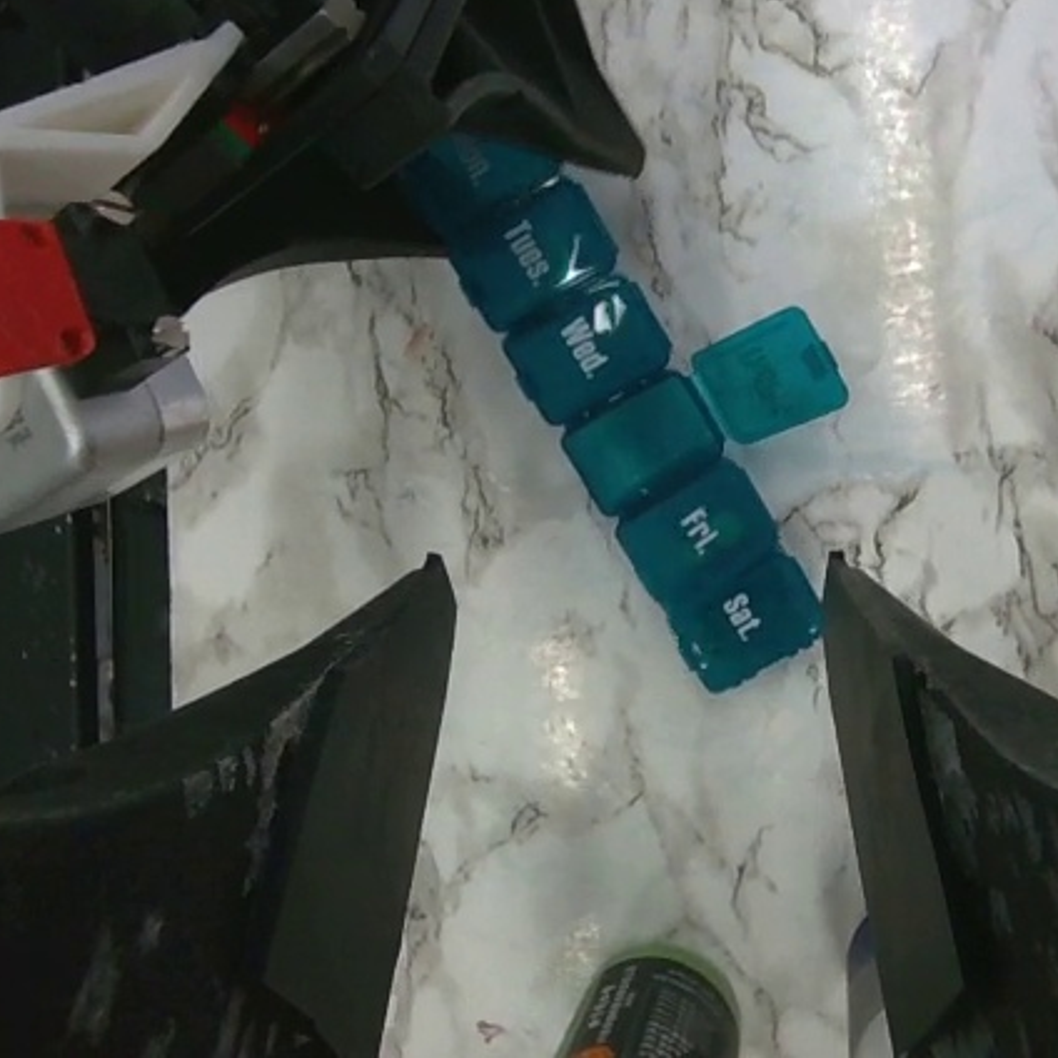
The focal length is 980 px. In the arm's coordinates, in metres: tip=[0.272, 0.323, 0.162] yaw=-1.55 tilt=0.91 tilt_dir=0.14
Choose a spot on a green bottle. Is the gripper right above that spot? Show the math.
Green bottle: pixel (655, 1006)
Spot straight below the gripper: (719, 551)
Offset right in the picture: about -0.019 m
Offset up in the picture: about -0.124 m
Picture right, in the arm's axes = (cos(yaw), sin(yaw)) = (cos(-1.55), sin(-1.55)) = (0.021, -1.000)
Picture up, in the arm's axes = (-sin(yaw), cos(yaw)) = (1.000, 0.021)
Move = offset right * picture right + offset up * picture up = -0.019 * (0.021, -1.000) + (-0.124) * (1.000, 0.021) = (-0.124, 0.016) m
Target = tip + move = (0.272, 0.323) + (-0.124, 0.016) = (0.148, 0.339) m
Length of the move = sqrt((-0.124)^2 + 0.016^2) = 0.125 m
Lined up (within 0.02 m)? 0.125 >= 0.02, so no
